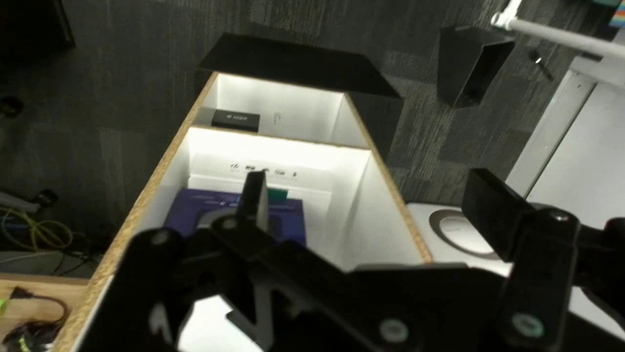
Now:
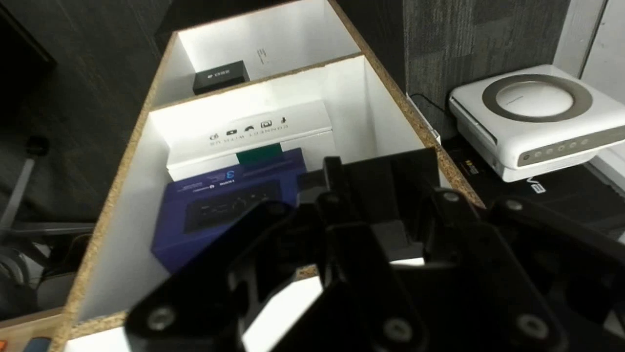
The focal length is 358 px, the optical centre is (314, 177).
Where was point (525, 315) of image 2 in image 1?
on the gripper
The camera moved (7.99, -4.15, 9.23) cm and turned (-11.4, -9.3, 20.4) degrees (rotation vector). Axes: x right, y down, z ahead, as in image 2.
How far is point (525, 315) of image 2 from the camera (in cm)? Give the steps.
Same point in image 1: it moves with the camera, so can't triangulate
Depth by eye ≈ 7.3 cm
